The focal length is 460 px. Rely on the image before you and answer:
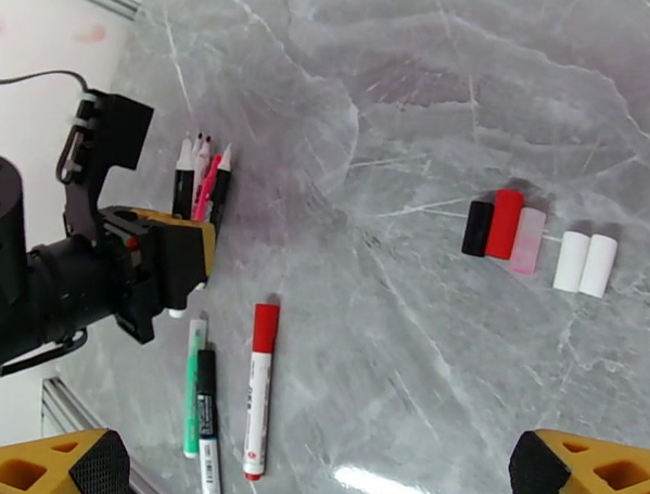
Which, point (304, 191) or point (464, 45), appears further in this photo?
point (304, 191)

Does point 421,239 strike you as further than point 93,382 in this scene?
No

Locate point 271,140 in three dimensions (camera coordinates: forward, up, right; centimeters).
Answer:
(39.7, 9.3, -4.7)

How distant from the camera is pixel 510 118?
26.1 cm

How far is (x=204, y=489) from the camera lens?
1.167 feet

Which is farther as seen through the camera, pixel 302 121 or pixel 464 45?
pixel 302 121

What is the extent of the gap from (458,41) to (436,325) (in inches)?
7.67

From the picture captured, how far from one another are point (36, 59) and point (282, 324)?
67.7 cm

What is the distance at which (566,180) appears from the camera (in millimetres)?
234

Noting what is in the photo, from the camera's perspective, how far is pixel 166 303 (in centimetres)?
29.3

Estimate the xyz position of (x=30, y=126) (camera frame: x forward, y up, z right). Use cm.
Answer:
(65.2, 20.6, -51.1)

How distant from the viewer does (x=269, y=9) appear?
0.441 meters

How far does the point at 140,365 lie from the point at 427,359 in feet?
1.141

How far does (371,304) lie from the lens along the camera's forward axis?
1.000 ft

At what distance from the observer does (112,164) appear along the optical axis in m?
0.248

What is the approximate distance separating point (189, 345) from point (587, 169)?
0.354 metres

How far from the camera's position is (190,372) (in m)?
0.396

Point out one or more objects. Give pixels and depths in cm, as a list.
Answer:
- grey marble table [479,34]: 28.3 cm
- red-capped pen [259,387]: 33.9 cm
